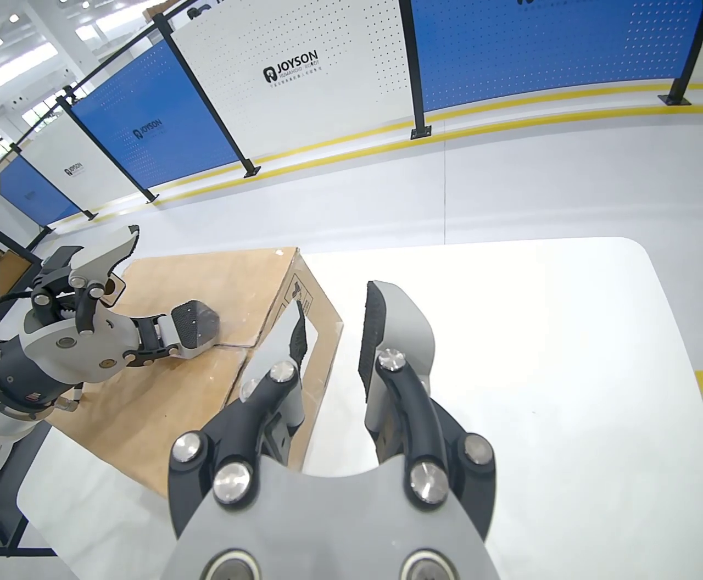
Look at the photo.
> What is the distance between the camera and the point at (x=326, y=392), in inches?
I'd estimate 14.1in.
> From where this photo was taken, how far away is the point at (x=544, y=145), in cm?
The point at (x=544, y=145) sits about 136.0cm away.
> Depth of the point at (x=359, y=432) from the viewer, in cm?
The camera is 32.1cm from the point at (x=359, y=432).
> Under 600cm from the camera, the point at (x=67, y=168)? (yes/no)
yes
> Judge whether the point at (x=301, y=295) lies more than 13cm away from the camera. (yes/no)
yes
